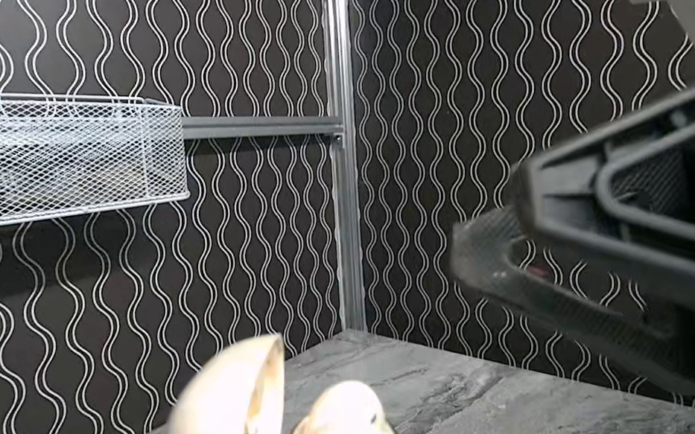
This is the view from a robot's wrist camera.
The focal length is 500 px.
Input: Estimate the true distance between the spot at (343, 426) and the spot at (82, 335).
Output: 690 millimeters
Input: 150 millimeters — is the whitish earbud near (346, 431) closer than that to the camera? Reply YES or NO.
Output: YES
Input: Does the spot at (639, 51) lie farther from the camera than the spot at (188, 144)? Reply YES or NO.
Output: NO
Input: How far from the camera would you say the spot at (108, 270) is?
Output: 688 millimeters
